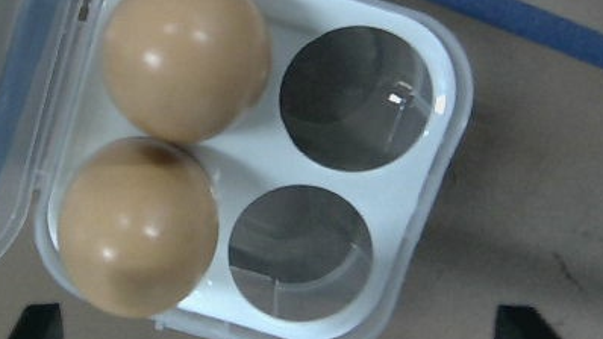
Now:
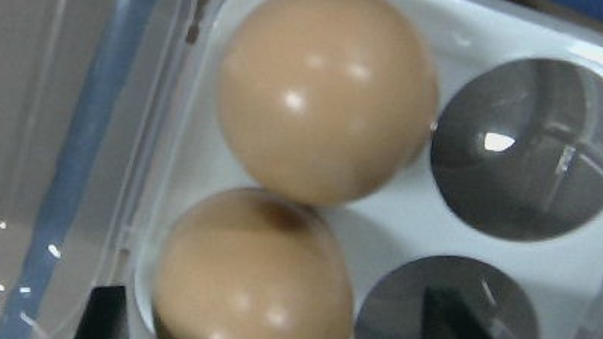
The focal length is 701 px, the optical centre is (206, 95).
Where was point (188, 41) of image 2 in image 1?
[80, 19]
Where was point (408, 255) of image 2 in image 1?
[265, 185]
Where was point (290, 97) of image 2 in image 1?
[151, 57]
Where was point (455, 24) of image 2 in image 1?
[290, 1]
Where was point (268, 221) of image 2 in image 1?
[147, 158]
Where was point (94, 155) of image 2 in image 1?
[17, 120]
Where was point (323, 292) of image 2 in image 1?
[188, 210]
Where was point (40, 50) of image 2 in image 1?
out of view
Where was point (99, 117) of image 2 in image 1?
[19, 88]
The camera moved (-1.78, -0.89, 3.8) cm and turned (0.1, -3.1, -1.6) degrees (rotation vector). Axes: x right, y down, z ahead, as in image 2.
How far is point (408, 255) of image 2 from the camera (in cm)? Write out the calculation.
In image 1: (265, 185)
Lens distortion: small
With the camera's turn undone = (265, 185) rotated by (-0.1, 3.1, 1.6) degrees = (301, 189)
Disparity in x = 301 - 408 = -107 px
Pixels from centre = 301 - 206 = 95 px
Depth = (focal length * move right - pixels from centre * move ahead) / disparity = (701 * (-1.78) - 95 * 3.8) / (-107) = (-1247.78 - 361) / (-107) = -1608.78 / (-107) = 15.0 cm
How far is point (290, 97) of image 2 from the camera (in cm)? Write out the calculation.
In image 1: (151, 57)
Lens distortion: small
With the camera's turn undone = (151, 57) rotated by (-0.1, 3.1, 1.6) degrees = (190, 57)
Disparity in x = 190 - 290 = -100 px
Pixels from centre = 190 - 206 = -16 px
Depth = (focal length * move right - pixels from centre * move ahead) / disparity = (701 * (-1.78) - (-16) * 3.8) / (-100) = (-1247.78 - (-60.8)) / (-100) = -1186.98 / (-100) = 11.9 cm
